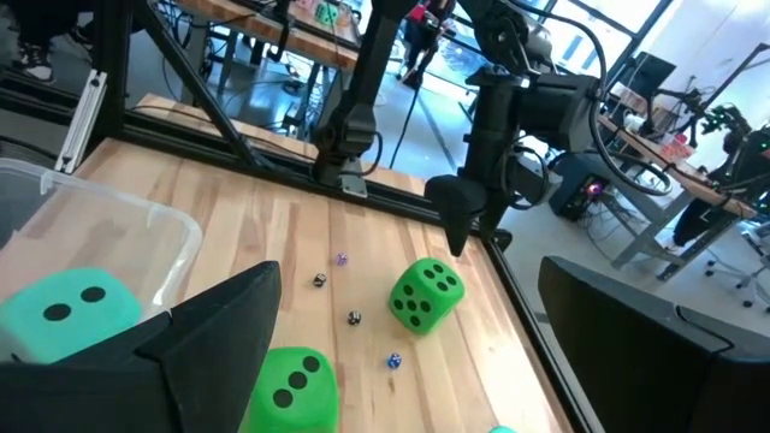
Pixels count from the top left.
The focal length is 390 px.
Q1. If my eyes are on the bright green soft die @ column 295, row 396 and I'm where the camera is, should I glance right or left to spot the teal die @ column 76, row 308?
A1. left

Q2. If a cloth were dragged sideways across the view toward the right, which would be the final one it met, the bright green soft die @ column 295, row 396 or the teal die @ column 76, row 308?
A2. the bright green soft die

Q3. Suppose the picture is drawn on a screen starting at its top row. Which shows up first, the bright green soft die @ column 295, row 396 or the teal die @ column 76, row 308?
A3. the teal die

